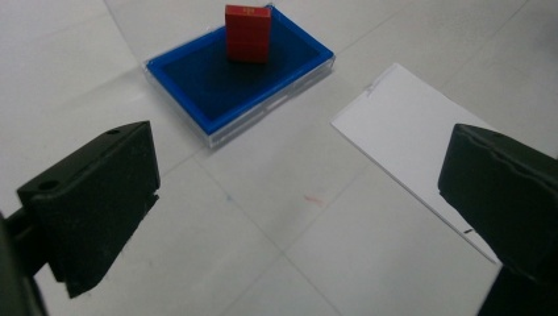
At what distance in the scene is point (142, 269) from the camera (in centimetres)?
16.5

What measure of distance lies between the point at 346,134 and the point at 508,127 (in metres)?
0.152

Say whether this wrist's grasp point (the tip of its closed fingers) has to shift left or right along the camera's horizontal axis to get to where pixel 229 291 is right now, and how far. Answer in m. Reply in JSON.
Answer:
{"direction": "left", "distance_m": 0.033}

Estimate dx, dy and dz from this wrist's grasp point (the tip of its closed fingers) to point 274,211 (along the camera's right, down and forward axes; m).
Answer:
(-0.008, 0.040, 0.083)

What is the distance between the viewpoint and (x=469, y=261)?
188mm

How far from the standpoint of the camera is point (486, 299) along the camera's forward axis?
0.580ft

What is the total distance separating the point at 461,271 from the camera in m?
0.184

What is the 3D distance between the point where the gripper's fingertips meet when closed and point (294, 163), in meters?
0.103

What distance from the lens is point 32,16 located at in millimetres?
253

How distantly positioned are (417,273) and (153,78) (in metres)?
0.233

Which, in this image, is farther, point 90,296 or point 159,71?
point 159,71

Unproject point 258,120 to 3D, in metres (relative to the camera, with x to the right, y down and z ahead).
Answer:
(-0.016, -0.030, 0.225)

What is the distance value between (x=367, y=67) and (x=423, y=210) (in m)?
0.140

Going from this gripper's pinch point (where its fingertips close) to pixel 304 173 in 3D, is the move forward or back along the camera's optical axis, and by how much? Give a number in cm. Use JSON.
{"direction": "forward", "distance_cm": 9.9}

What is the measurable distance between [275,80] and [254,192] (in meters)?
0.092

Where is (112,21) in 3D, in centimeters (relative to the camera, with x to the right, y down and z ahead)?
(-15.4, -12.7, 26.3)

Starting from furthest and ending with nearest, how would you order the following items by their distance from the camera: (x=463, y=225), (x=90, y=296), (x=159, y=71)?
(x=159, y=71)
(x=463, y=225)
(x=90, y=296)

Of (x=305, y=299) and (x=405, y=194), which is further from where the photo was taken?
(x=405, y=194)

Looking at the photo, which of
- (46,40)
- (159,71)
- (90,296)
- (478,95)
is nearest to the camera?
(90,296)

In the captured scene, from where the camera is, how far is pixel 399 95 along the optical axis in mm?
254

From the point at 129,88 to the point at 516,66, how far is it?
0.374 m

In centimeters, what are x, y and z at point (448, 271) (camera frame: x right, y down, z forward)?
(10.9, 7.3, 18.3)

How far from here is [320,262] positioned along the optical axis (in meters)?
0.177

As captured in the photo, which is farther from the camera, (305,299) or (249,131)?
(249,131)

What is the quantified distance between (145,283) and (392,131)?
0.677 ft

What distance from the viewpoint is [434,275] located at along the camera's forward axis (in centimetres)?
18.1

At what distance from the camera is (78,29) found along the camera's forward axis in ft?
0.828
